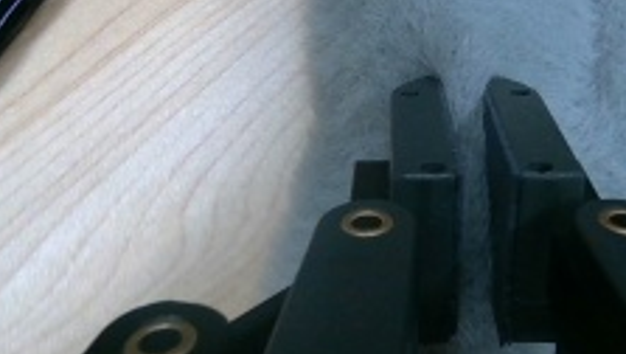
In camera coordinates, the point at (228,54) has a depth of 0.181 meters.
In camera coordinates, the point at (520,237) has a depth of 0.079 meters.
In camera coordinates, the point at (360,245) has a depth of 0.073 meters.
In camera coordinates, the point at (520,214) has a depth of 0.078 meters.
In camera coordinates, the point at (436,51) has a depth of 0.122 meters.
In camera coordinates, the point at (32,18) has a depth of 0.184 meters.
